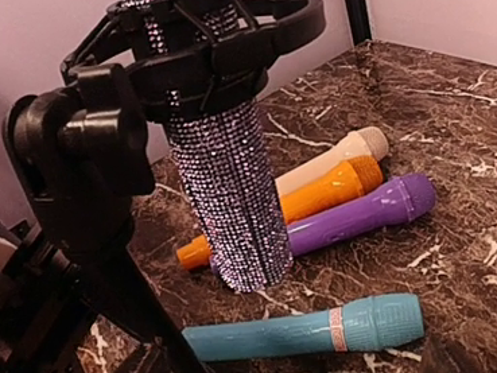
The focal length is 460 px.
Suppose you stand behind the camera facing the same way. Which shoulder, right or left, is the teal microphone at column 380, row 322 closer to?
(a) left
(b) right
(b)

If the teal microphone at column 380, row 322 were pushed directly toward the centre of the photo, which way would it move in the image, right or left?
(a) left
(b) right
(a)

